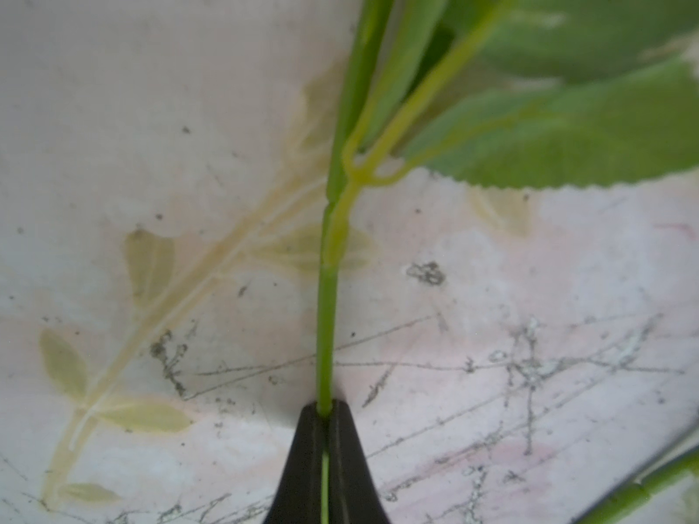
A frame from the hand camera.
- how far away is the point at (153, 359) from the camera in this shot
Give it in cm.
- 8.2 cm
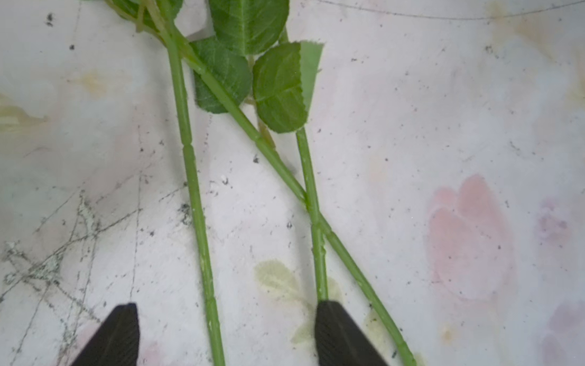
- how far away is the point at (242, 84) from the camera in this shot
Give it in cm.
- 15.3 cm
